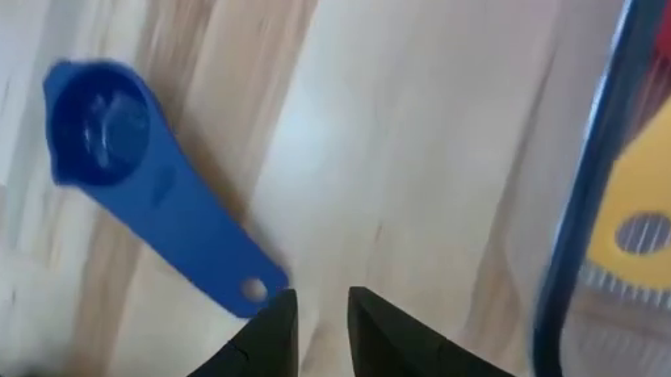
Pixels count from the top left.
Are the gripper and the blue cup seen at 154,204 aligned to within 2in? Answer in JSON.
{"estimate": false}
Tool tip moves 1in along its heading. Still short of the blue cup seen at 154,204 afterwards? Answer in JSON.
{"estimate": true}
